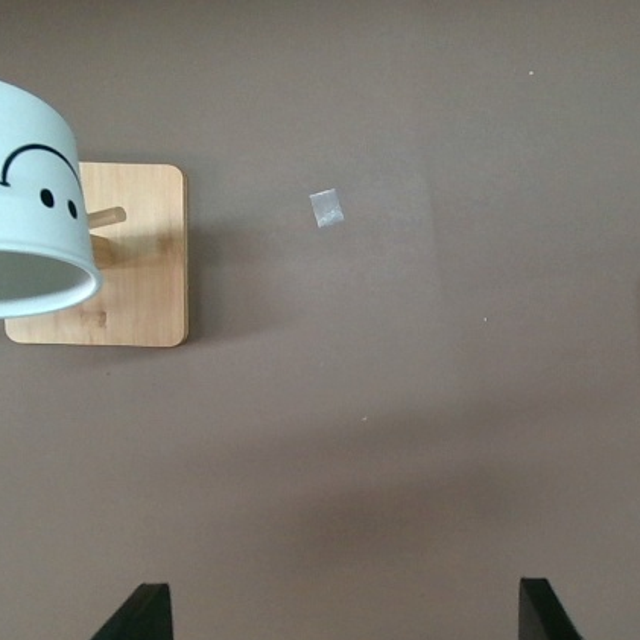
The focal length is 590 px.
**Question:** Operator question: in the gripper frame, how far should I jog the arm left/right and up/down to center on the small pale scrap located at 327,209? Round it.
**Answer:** Left: 4 centimeters / up: 18 centimeters

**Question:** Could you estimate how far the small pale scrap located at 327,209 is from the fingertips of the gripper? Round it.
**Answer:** Roughly 42 centimeters

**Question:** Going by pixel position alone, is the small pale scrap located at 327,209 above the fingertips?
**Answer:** Yes

